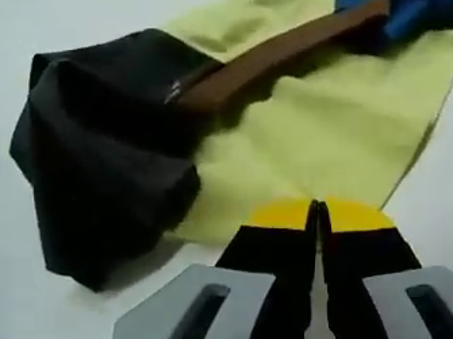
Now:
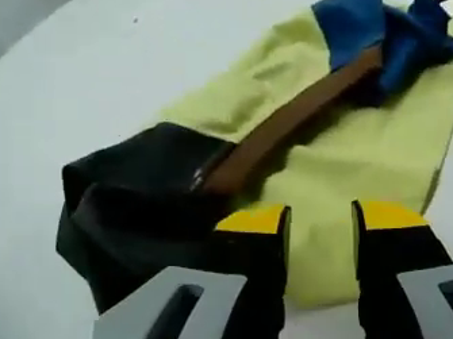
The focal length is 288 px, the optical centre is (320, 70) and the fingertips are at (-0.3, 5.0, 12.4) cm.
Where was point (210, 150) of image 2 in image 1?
[194, 65]
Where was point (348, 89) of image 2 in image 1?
[349, 30]
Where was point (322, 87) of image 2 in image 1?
[323, 24]
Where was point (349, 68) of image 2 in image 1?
[354, 10]
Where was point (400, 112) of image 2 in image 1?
[401, 64]
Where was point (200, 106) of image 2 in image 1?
[193, 19]
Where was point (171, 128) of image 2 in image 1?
[159, 35]
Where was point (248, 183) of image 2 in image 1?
[228, 104]
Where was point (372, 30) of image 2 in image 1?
out of view
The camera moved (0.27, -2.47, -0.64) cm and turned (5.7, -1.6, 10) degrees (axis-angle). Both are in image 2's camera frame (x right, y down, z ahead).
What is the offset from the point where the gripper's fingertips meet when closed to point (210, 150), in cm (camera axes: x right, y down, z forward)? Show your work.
Match in image 1: (194, 65)
Lens distortion: too large to triangulate
Depth by eye ≈ 14.5 cm
Right of the camera ≈ -6.0 cm
Down from the camera ≈ 4.4 cm
From the fingertips = (right, down, depth) - fingertips = (-6.0, 4.4, 14.5) - (-0.3, 5.0, 12.4) = (-5.7, -0.6, 2.1) cm
Between the fingers? no
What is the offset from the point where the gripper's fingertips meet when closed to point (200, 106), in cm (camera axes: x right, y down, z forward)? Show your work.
Match in image 1: (193, 19)
Lens distortion: too large to triangulate
Depth by eye ≈ 16.6 cm
Right of the camera ≈ -7.4 cm
Down from the camera ≈ 2.2 cm
From the fingertips = (right, down, depth) - fingertips = (-7.4, 2.2, 16.6) - (-0.3, 5.0, 12.4) = (-7.1, -2.8, 4.2) cm
Between the fingers? no
